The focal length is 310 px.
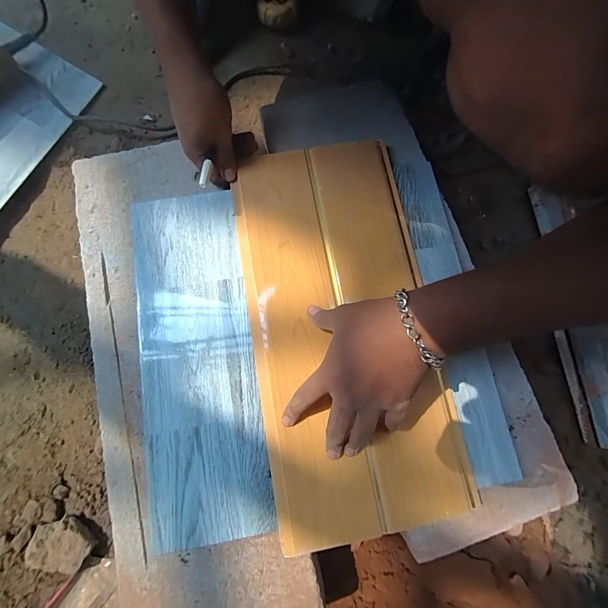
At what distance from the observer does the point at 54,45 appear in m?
0.54

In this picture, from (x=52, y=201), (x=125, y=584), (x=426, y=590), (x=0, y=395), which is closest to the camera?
(x=125, y=584)

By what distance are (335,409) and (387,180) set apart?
299mm

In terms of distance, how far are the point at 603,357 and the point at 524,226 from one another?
0.22 meters

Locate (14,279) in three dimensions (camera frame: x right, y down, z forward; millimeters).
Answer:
(-439, -37, 476)

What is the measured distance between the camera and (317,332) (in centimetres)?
36.1

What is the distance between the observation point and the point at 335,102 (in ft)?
1.44

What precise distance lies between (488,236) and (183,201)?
0.46m

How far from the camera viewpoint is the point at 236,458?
0.34 meters

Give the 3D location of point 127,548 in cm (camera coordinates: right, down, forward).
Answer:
(-18.2, 25.2, 32.3)

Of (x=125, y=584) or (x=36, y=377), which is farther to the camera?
(x=36, y=377)

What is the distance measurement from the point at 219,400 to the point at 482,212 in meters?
0.48

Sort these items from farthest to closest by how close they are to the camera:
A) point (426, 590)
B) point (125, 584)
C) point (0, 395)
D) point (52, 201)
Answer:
point (52, 201) > point (0, 395) > point (426, 590) > point (125, 584)

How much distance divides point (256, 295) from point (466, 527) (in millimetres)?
344

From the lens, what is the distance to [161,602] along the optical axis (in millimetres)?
314

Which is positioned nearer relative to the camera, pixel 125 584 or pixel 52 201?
pixel 125 584

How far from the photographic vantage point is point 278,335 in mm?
363

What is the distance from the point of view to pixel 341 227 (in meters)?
0.40

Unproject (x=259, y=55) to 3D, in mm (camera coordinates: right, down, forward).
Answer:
(-78, -439, 555)

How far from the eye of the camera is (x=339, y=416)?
11.31 inches

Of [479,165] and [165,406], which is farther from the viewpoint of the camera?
[479,165]

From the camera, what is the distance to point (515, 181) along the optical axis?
1.702 feet

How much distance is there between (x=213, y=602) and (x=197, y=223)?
16.15 inches
